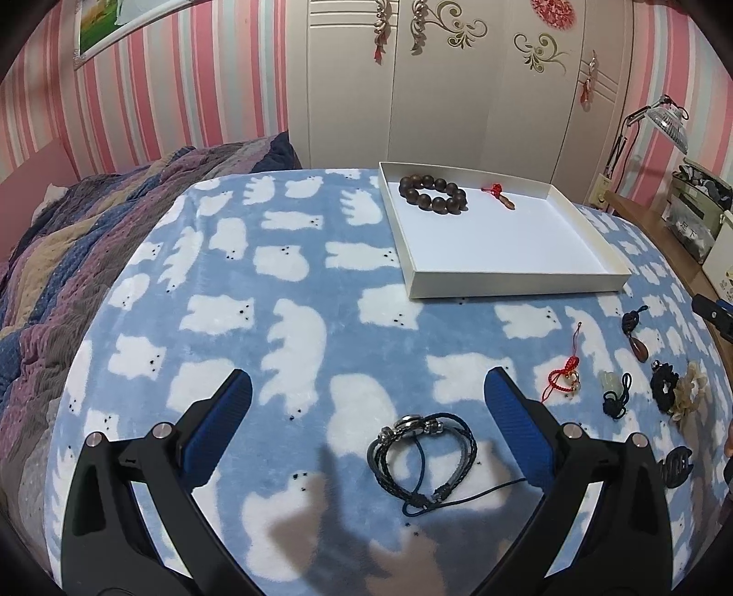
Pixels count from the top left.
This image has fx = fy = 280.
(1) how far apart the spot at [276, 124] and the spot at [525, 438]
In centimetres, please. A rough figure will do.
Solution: 180 centimetres.
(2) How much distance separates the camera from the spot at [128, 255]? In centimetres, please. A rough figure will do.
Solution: 59 centimetres.
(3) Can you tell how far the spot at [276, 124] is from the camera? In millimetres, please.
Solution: 1414 millimetres.
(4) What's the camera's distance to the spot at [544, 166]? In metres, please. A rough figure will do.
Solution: 1.02 metres.
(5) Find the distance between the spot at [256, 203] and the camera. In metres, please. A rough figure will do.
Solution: 0.35 metres.
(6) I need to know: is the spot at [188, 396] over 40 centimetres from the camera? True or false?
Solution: False.
